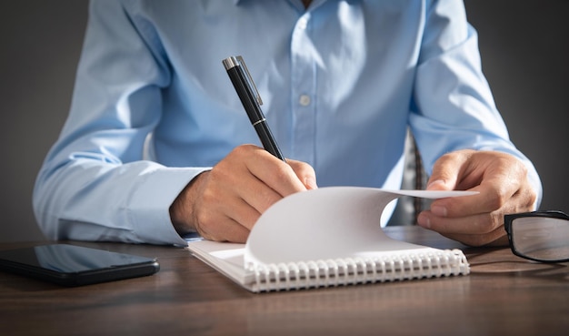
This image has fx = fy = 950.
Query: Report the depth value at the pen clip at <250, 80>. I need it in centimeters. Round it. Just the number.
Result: 78
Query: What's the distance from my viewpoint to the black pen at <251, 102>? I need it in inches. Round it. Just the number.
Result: 30
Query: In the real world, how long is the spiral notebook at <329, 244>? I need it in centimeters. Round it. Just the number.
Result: 17
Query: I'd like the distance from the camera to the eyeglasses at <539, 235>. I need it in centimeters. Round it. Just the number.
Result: 68
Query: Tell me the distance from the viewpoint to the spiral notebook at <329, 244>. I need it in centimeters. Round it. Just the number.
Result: 63
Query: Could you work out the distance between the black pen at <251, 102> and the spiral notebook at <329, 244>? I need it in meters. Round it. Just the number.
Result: 0.17
